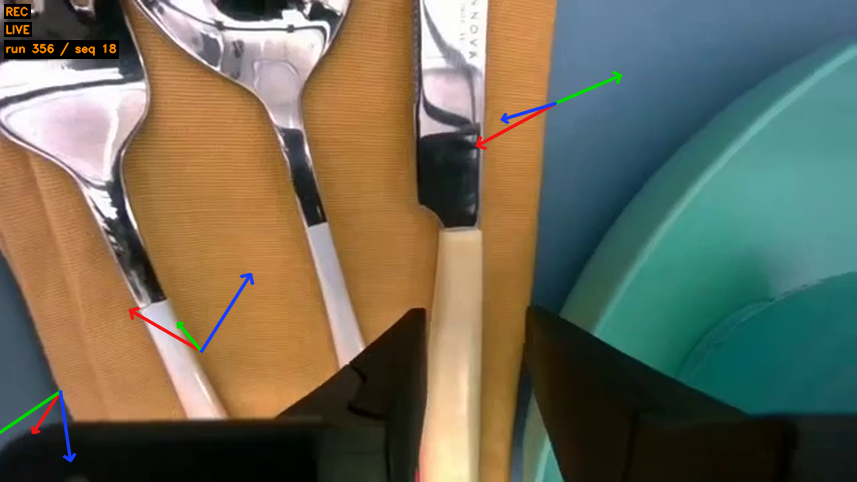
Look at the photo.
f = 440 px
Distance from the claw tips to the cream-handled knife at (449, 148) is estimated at 4.3 centimeters.
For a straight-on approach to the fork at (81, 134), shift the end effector 7.5 centimeters left and 4.8 centimeters up.
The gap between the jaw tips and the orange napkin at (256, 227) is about 5.7 centimeters.
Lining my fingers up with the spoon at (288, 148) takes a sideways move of 4.2 centimeters left.
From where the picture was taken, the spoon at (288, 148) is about 9.5 centimeters away.
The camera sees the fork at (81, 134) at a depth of 8.0 centimeters.
